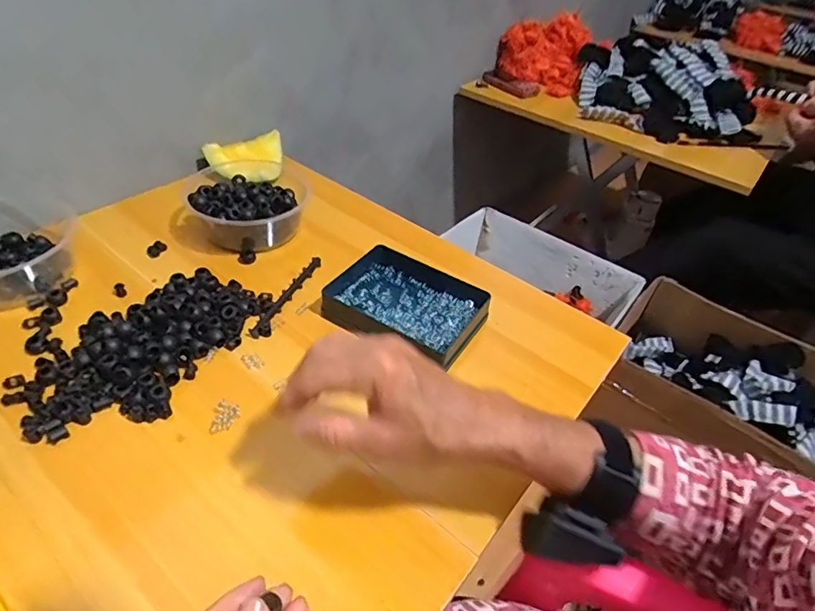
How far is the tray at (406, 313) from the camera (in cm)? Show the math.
Edge pixels: (338, 275), (474, 335)
Real span ≈ 15.6 cm
Span in the image = √((474 − 338)² + (335 − 275)²) = 149 px
Focal length ≈ 500 px
Depth = focal length × real span / span in the image = 500 × 15.6 / 149 = 52.3 cm
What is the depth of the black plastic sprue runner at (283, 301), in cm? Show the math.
Edge pixels: (319, 257), (250, 336)
Real span ≈ 11.1 cm
Span in the image = √((319 − 250)² + (336 − 257)²) = 105 px
Depth = focal length × real span / span in the image = 500 × 11.1 / 105 = 52.9 cm
